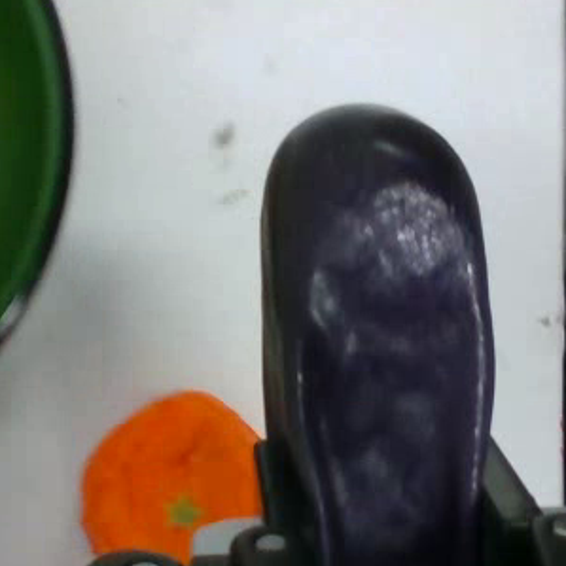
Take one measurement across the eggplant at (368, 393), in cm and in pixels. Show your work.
Physical size: about 3.5 cm
Opposite edges: (265, 395), (493, 391)
Size in pixels = sqrt((493 - 265)^2 + (395 - 391)^2) = 228 px
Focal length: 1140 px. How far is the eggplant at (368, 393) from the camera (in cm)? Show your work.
Depth = focal length * physical size / size in pixels = 1140 * 3.5 / 228 = 17.5 cm
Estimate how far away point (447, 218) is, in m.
0.17
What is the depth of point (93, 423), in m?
0.34
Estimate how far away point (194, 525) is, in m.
0.29
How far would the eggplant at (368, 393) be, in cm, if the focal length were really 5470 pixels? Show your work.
Depth = focal length * physical size / size in pixels = 5470 * 3.5 / 228 = 84.0 cm
